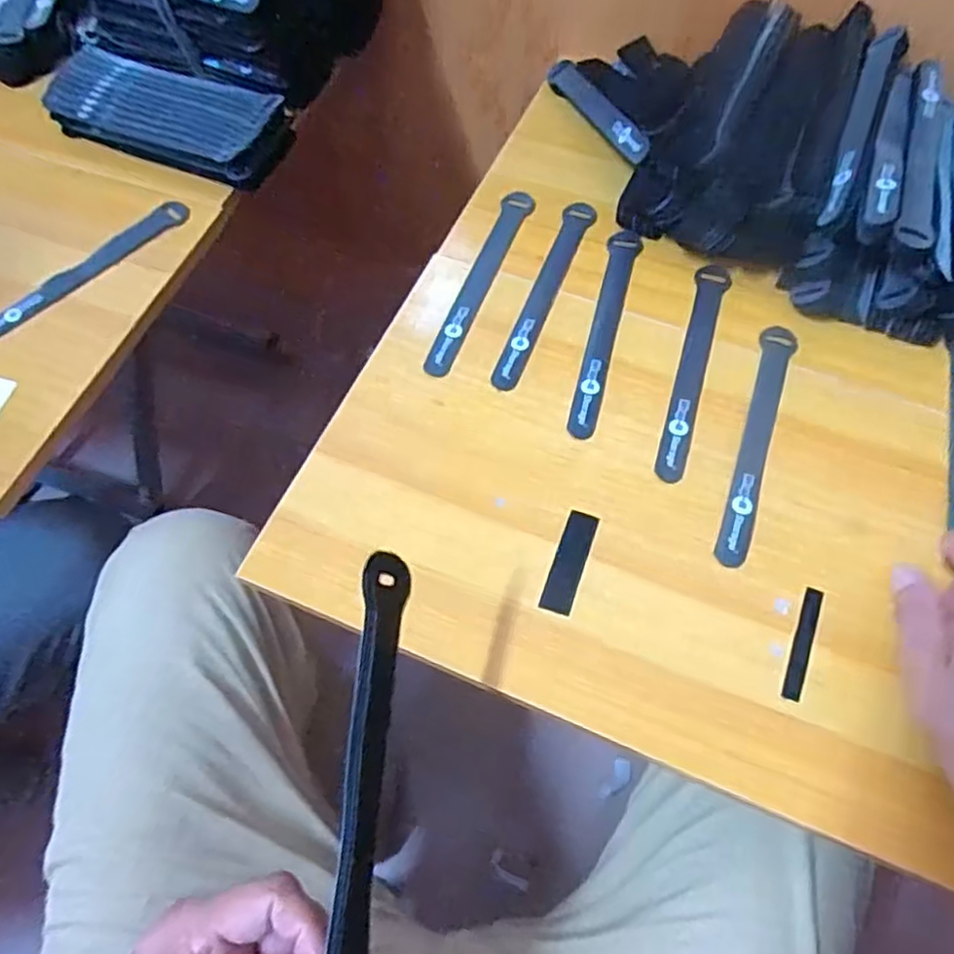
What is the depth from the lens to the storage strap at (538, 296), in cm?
52.8
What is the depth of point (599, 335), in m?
0.51
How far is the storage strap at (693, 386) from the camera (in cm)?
49.4
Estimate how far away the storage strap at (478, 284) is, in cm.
53.4
